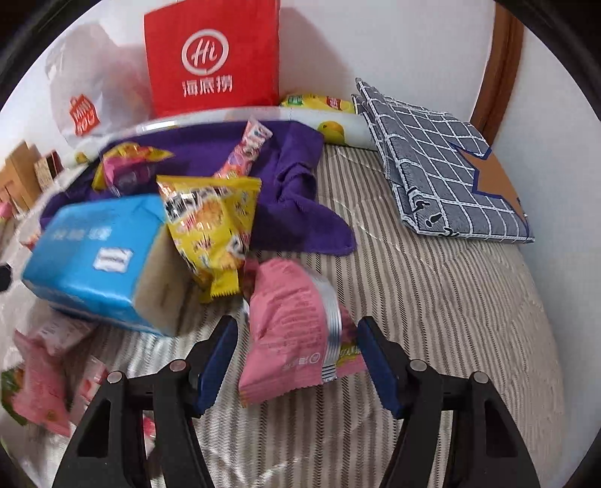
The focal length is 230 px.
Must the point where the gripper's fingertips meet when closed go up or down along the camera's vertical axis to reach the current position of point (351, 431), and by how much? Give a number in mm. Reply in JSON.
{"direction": "down", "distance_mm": 63}

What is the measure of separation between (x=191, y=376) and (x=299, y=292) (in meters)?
0.060

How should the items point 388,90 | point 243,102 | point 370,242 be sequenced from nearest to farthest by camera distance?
1. point 370,242
2. point 243,102
3. point 388,90

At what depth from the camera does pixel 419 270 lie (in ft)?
0.604

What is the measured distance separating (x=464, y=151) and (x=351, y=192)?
25.2cm

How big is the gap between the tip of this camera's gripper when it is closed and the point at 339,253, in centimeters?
7.8

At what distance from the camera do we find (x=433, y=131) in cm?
29.8

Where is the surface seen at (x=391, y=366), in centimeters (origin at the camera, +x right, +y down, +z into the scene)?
(3.4, 3.8, 7.3)

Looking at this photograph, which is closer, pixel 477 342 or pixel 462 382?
pixel 462 382

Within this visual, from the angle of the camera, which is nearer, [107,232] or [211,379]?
[211,379]

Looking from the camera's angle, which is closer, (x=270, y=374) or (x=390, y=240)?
(x=270, y=374)

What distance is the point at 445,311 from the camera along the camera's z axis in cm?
15.9

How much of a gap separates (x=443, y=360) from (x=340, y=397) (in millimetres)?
83

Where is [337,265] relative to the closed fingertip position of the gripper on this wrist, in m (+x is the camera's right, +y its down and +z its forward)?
(0.031, -0.032, 0.052)

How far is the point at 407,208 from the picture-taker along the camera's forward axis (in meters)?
0.220

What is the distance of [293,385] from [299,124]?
307 mm

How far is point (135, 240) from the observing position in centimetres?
10.9

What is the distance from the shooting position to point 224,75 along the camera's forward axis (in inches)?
10.55

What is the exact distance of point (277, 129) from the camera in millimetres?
285

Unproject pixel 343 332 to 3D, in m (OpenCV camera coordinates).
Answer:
(0.023, 0.034, 0.106)

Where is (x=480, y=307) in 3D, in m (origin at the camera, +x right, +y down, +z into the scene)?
(0.171, 0.043, 0.162)

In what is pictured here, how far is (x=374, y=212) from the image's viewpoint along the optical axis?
0.228 meters

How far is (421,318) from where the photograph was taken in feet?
0.511

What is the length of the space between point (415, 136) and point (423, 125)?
0.061 meters

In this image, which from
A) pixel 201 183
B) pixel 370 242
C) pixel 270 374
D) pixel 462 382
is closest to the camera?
pixel 462 382

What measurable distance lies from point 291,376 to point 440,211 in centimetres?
20.2

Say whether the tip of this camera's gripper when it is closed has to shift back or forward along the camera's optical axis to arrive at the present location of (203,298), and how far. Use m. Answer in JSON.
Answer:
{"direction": "forward", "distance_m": 0.023}
